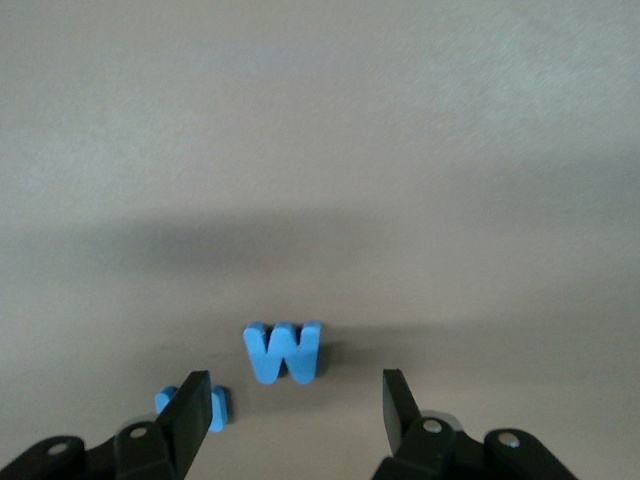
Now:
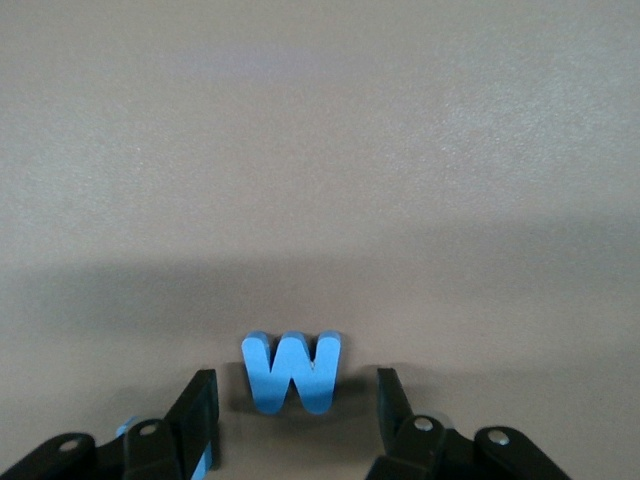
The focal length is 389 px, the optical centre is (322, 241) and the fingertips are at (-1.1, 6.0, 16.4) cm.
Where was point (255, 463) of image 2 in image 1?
[260, 418]
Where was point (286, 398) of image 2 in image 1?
[279, 374]
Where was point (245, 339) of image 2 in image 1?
[245, 329]
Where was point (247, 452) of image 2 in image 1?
[254, 410]
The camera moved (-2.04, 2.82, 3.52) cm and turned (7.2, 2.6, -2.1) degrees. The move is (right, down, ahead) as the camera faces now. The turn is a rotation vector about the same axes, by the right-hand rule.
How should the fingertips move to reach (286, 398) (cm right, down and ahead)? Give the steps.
Same point in image 1: (279, 374)
Lens distortion: small
With the camera's turn undone = (279, 374) rotated by (-7.2, -2.6, 2.1) degrees = (252, 430)
Parallax in x = 252 - 286 = -34 px
Pixels from centre = 252 - 322 = -70 px
Depth = (focal length * move right - pixels from centre * move ahead) / parallax = (389 * (-2.04) - (-70) * 3.52) / (-34) = (-793.56 - (-246.4)) / (-34) = -547.16 / (-34) = 16.1 cm
Right of the camera = (x - centre x) * depth / focal length = (286 - 322) * 16.1 / 389 = -1.5 cm
Down from the camera = (y - centre y) * depth / focal length = (398 - 241) * 16.1 / 389 = 6.5 cm
From the fingertips = (right, down, depth) - fingertips = (-1.5, 6.5, 16.1) - (-1.1, 6.0, 16.4) = (-0.4, 0.5, -0.3) cm
Between the fingers? yes
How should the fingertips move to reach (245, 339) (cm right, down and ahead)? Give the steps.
Same point in image 1: (245, 329)
Lens distortion: small
With the camera's turn undone = (245, 329) rotated by (-7.2, -2.6, 2.1) degrees = (219, 380)
Parallax in y = 380 - 339 = 41 px
Pixels from centre = 380 - 241 = 139 px
Depth = (focal length * move down - pixels from centre * move ahead) / parallax = (389 * 2.82 - 139 * 3.52) / 41 = (1096.98 - 489.28) / 41 = 607.7 / 41 = 14.8 cm
Right of the camera = (x - centre x) * depth / focal length = (245 - 322) * 14.8 / 389 = -2.9 cm
Down from the camera = (y - centre y) * depth / focal length = (339 - 241) * 14.8 / 389 = 3.7 cm
From the fingertips = (right, down, depth) - fingertips = (-2.9, 3.7, 14.8) - (-1.1, 6.0, 16.4) = (-1.8, -2.3, -1.6) cm
Between the fingers? no
